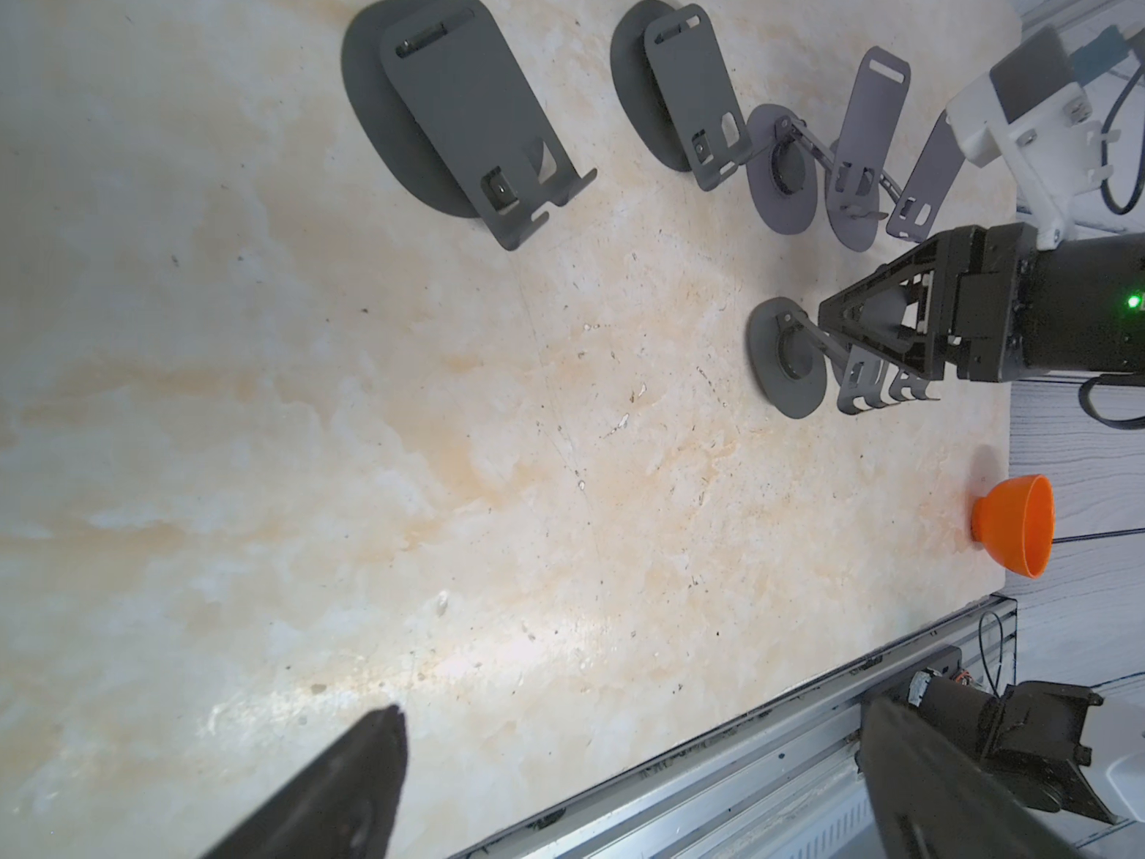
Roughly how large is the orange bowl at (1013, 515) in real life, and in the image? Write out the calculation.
Actual size ≈ 9.3 cm
Opposite edges: (971, 526), (1053, 526)
Size in pixels = 1053 - 971 = 82 px
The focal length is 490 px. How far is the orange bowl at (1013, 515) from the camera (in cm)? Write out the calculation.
Distance from the camera = focal length · actual size / size in pixels = 490 · 9.3 / 82 = 55.6 cm
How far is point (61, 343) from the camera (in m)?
0.15
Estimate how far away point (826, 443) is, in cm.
39.6
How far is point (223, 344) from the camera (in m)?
0.17
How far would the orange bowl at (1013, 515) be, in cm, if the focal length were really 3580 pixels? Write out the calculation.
Distance from the camera = focal length · actual size / size in pixels = 3580 · 9.3 / 82 = 406.0 cm
